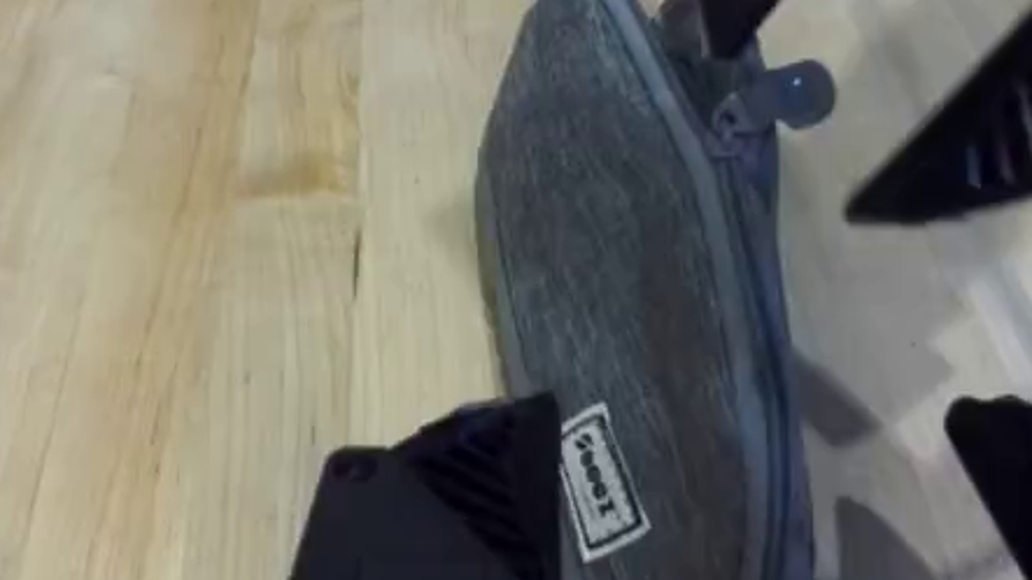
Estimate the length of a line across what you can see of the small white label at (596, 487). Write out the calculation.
Real span ≈ 3.6 cm
Edges: (572, 421), (618, 548)
Span in pixels = √((618 - 572)² + (548 - 421)²) = 135 px
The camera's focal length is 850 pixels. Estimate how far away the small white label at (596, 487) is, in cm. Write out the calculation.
Distance = focal length × real span / span in pixels = 850 × 3.6 / 135 = 22.7 cm
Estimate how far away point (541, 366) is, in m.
0.248
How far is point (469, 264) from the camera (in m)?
0.310
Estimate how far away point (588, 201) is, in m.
0.239
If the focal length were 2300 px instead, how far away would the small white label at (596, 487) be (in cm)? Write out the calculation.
Distance = focal length × real span / span in pixels = 2300 × 3.6 / 135 = 61.3 cm
